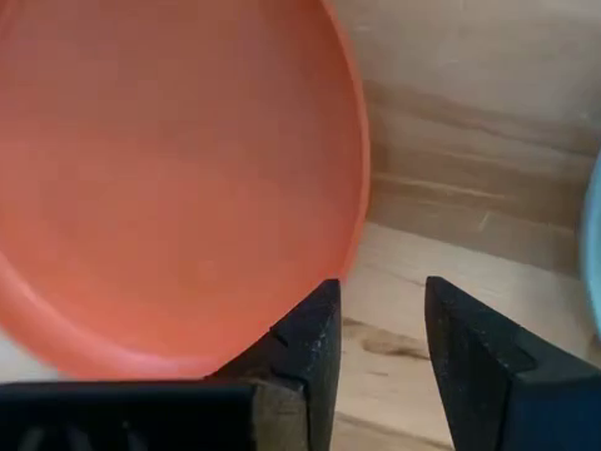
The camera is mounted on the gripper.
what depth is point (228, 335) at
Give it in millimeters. Approximately 189 millimeters.
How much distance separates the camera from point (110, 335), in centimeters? Approximately 20.5 centimeters.
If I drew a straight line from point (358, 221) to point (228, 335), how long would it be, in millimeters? Approximately 83 millimeters.
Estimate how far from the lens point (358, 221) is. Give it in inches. Approximately 6.0 inches.
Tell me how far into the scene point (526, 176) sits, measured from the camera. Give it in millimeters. Approximately 143 millimeters.
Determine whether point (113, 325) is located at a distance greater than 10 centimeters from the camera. Yes.
